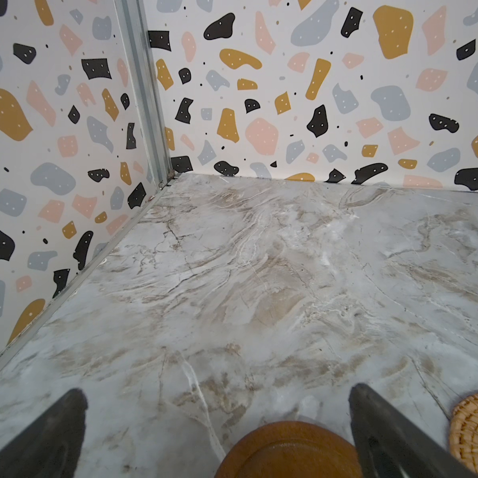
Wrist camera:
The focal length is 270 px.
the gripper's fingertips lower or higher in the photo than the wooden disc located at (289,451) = higher
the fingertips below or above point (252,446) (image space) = above
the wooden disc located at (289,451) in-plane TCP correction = right 4 centimetres, down 9 centimetres
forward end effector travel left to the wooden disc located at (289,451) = 3 centimetres
